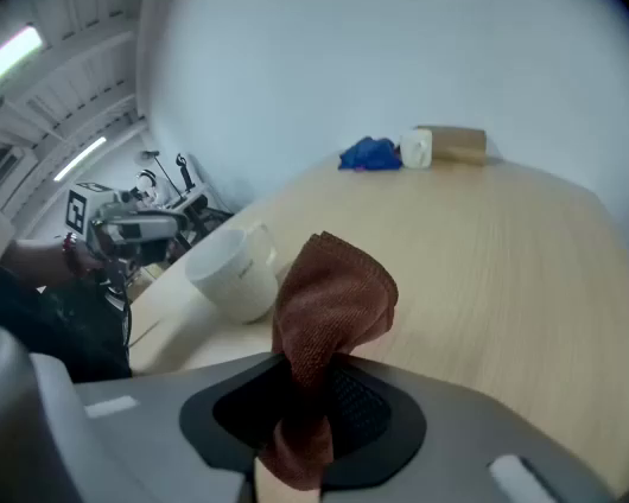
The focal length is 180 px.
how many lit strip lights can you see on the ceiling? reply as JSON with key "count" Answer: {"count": 2}
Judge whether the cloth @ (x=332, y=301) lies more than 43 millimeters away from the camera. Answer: yep
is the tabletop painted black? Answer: No, it's light wood.
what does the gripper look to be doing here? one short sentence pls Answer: It's holding a folded brown cloth above a wooden table, near a white mug.
